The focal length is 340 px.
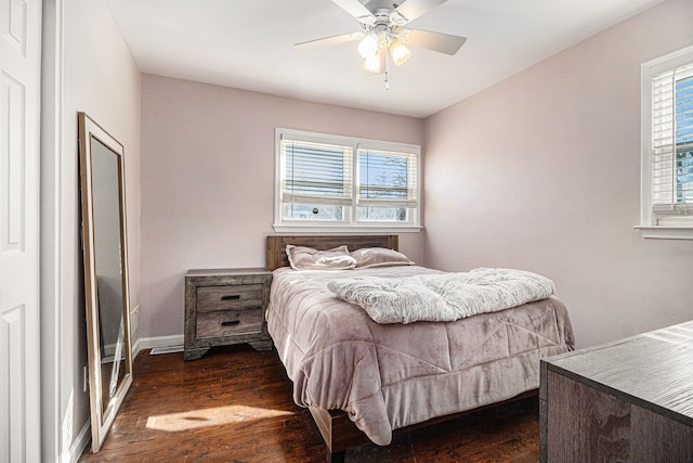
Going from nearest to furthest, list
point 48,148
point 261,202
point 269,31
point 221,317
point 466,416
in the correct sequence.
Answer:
1. point 48,148
2. point 466,416
3. point 269,31
4. point 221,317
5. point 261,202

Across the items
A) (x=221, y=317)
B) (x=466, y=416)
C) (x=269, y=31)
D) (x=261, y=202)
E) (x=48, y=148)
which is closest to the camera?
(x=48, y=148)

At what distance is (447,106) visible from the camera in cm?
398

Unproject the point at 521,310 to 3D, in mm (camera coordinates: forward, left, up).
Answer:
(2002, -1043, -471)

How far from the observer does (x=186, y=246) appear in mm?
3275

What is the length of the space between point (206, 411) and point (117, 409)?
54cm

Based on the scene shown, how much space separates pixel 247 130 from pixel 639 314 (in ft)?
11.9

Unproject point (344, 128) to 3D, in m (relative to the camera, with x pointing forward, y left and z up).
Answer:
(3.97, 0.02, 1.22)

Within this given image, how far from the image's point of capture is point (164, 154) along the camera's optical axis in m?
3.21

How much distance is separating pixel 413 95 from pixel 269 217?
205 centimetres

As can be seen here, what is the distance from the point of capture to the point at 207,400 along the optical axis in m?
2.22

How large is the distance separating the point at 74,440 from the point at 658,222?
3514 mm

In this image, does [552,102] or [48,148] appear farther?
[552,102]

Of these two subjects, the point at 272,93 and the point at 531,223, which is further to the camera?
the point at 272,93

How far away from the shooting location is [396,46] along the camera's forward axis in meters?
1.96

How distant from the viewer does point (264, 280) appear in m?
3.11

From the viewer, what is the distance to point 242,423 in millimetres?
1960

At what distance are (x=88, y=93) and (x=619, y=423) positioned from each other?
2.58 metres

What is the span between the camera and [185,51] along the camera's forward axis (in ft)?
9.06

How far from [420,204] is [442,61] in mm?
1907

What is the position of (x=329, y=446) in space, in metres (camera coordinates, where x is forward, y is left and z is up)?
(1.55, 0.08, -0.99)

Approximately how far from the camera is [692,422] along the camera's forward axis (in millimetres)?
568

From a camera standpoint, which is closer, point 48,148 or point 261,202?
point 48,148
